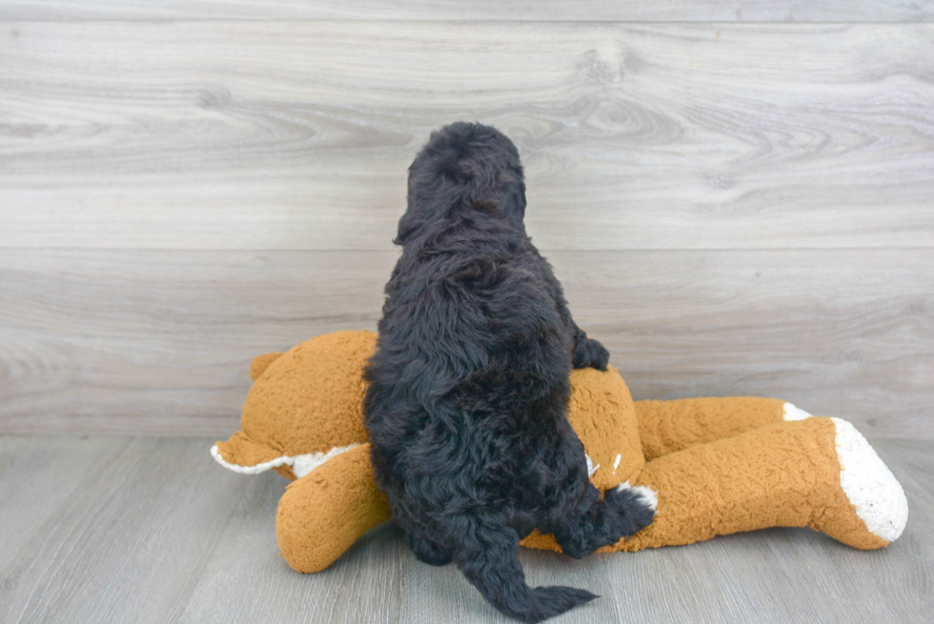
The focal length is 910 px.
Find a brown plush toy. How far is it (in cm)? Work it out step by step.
Position in the image: (616, 436)
Edges: (215, 446), (897, 484)
Apparent span = sqrt((897 - 215)**2 + (484 - 446)**2) = 683 px
True span ~ 60.0 cm
Depth = focal length * true span / apparent span = 910 * 60.0 / 683 = 79.9 cm
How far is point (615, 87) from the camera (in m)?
0.934
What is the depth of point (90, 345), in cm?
102.4
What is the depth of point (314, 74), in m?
0.940
